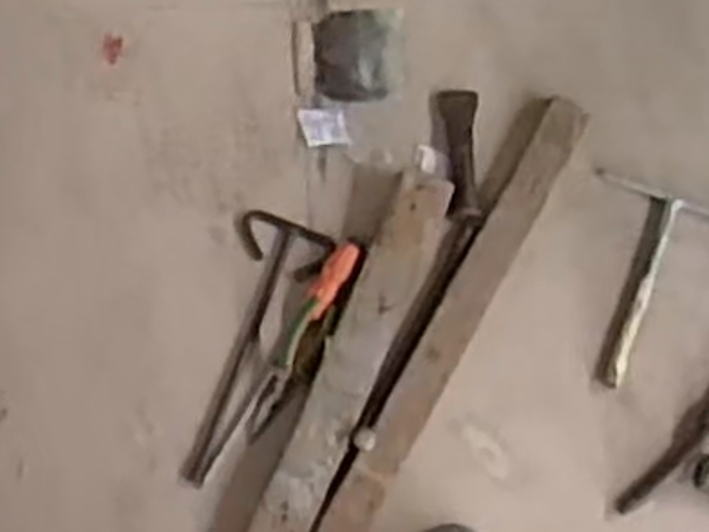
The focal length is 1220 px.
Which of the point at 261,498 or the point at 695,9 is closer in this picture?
the point at 261,498

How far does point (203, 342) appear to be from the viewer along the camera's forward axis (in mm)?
1242

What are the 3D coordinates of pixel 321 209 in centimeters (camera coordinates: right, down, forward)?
(-3.6, -5.9, 126.3)

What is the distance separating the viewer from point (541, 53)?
1.298 metres

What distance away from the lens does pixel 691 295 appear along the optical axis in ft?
4.195

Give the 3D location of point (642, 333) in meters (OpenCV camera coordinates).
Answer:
(0.284, 0.068, 1.263)

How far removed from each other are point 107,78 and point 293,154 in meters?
0.214

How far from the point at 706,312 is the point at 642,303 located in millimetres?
66

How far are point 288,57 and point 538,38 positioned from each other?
0.848 feet

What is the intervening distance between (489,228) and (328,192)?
6.59 inches

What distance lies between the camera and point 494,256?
126.8cm

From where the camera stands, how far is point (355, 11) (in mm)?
1306

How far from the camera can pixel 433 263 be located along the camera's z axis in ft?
4.091

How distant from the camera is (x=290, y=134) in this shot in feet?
4.199

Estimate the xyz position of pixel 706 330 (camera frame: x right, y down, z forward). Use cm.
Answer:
(34.7, 6.4, 127.5)

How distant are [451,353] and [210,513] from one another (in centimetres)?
29.0

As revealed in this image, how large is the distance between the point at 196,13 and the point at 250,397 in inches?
16.27

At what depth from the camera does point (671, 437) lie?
125.0 cm

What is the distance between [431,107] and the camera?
1.289 meters
